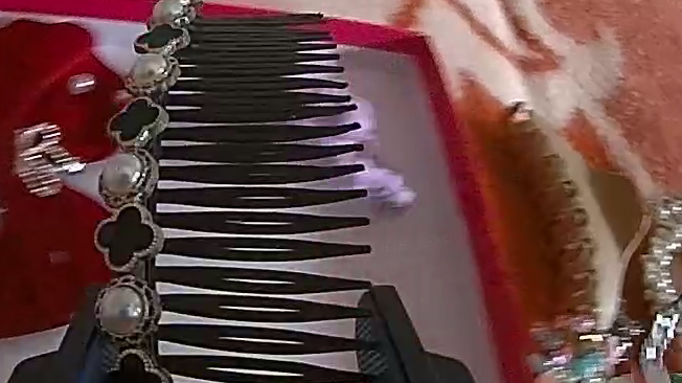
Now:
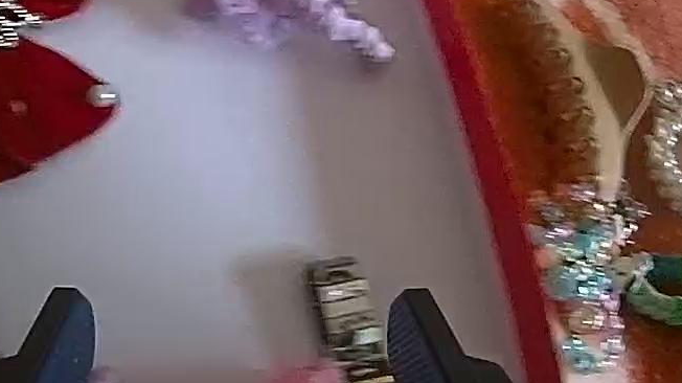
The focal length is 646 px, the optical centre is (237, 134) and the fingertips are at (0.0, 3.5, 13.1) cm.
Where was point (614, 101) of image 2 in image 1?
[614, 228]
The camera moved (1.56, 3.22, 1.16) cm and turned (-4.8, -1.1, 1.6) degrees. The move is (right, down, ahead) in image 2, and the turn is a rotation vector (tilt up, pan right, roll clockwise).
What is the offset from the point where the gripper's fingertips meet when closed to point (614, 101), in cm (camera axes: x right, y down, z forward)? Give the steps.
Match in image 1: (614, 228)
Lens distortion: too large to triangulate
Depth ≈ 25.4 cm
Right of the camera ≈ 16.9 cm
Down from the camera ≈ -1.5 cm
Offset = (right, down, depth) - fingertips = (16.9, -1.5, 25.4) - (0.0, 3.5, 13.1) = (16.9, -5.0, 12.3) cm
Between the fingers? no
